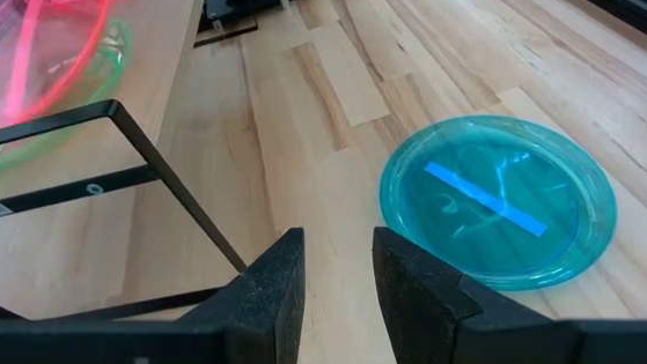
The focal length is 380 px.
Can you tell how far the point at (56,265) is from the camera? 13.4 in
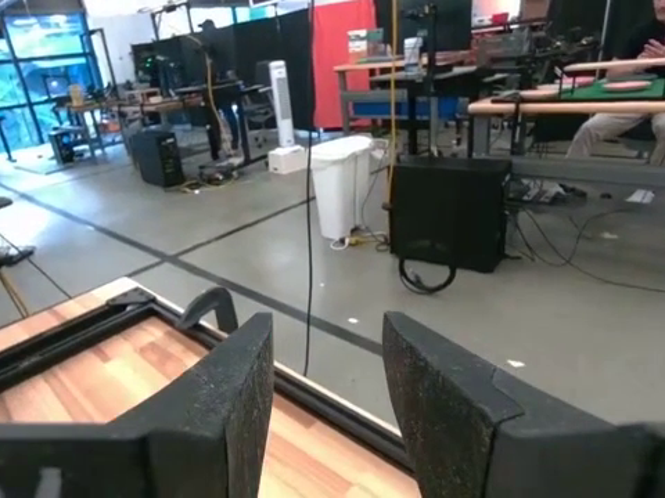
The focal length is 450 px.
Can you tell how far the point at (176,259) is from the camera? 114.1 in
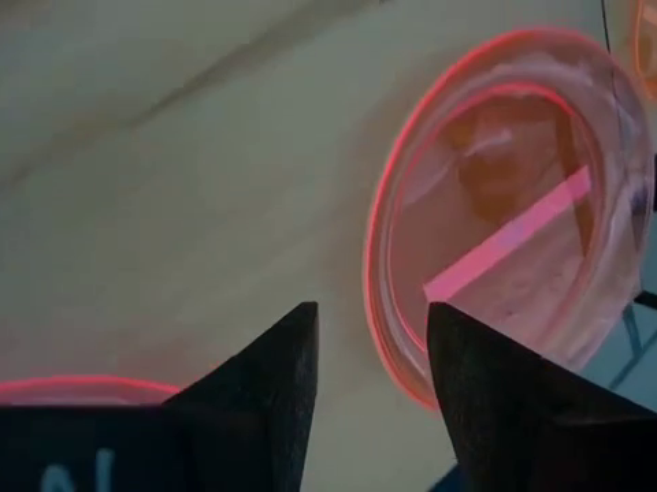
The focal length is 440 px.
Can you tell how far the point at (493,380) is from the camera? 2.8 in
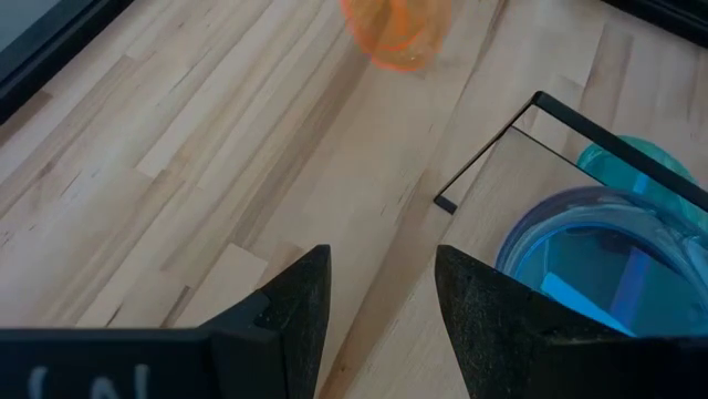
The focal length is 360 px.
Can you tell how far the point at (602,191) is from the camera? 8.1 in
